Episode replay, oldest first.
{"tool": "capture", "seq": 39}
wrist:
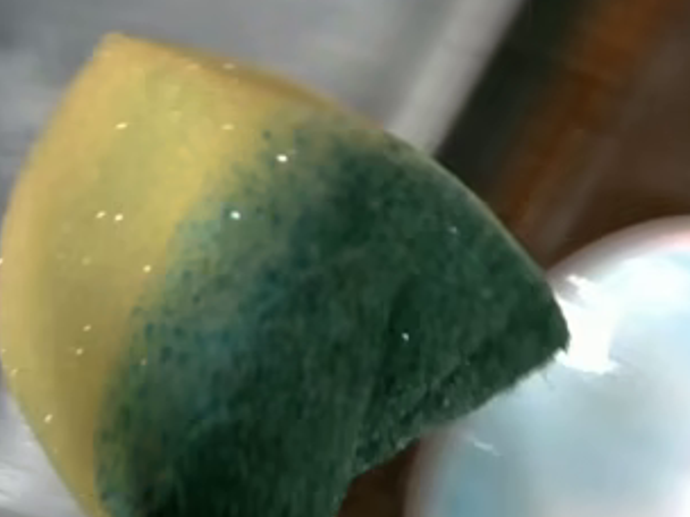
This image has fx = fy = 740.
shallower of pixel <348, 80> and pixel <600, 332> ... pixel <348, 80>
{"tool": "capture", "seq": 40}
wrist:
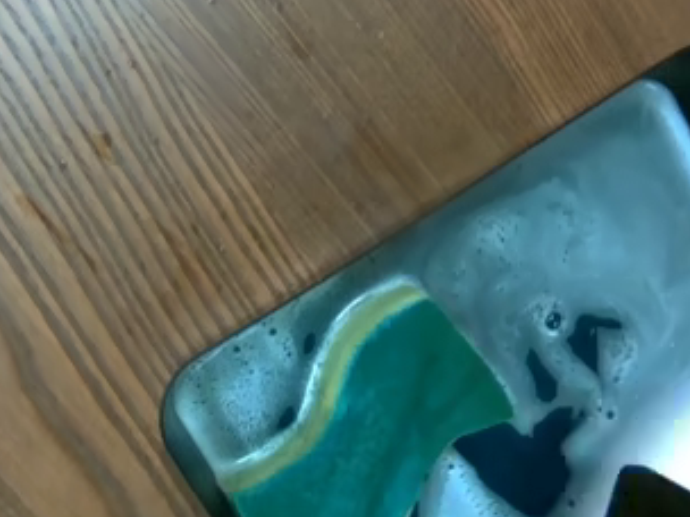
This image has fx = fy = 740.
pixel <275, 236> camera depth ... 0.301m
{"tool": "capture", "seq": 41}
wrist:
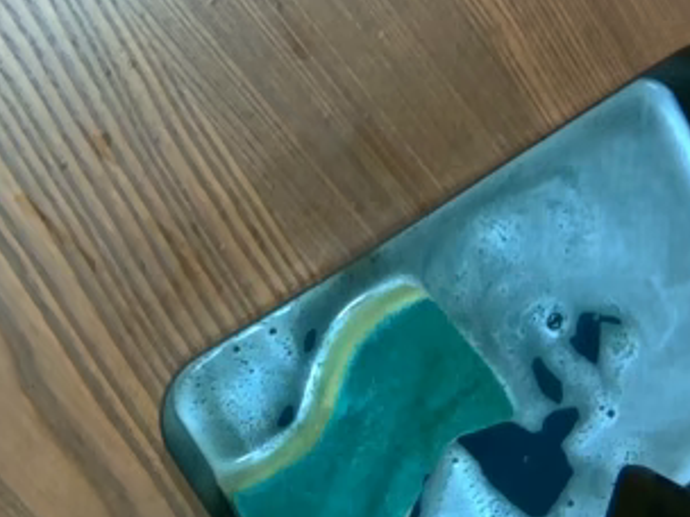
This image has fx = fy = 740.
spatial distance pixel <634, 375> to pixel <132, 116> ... 0.244m
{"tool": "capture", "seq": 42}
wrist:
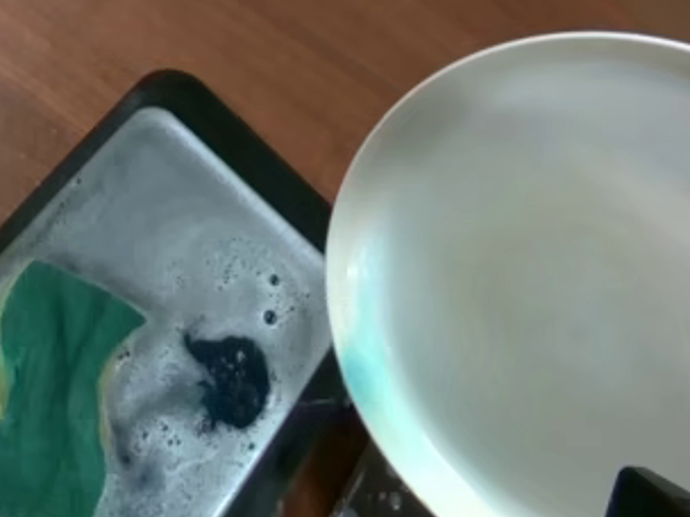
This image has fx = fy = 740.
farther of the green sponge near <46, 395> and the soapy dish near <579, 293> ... the green sponge
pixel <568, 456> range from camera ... 0.247m
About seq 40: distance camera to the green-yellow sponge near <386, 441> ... 0.280m
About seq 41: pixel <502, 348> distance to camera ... 0.329m
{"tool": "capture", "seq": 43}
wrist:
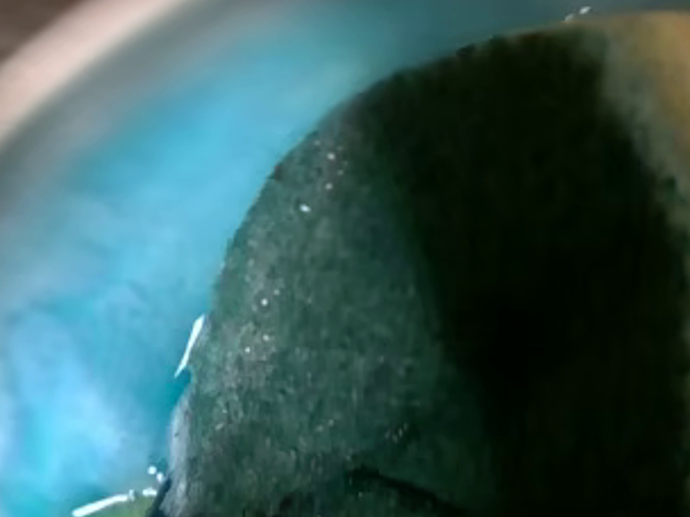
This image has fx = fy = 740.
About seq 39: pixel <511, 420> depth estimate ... 0.274m
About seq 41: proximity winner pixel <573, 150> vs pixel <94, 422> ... pixel <94, 422>
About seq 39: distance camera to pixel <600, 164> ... 0.263m
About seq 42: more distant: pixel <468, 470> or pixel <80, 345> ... pixel <80, 345>
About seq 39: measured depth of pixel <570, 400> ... 0.281m
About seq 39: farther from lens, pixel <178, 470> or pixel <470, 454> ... pixel <470, 454>
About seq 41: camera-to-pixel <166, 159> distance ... 0.287m
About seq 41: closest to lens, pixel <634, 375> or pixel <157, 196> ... pixel <157, 196>
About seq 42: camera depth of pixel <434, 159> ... 0.244m
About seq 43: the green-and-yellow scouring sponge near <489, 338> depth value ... 0.092m
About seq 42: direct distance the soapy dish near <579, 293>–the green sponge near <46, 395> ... 0.243m
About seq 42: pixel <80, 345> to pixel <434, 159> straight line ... 0.207m
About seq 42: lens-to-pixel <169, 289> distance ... 0.384m
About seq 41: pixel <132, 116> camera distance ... 0.283m
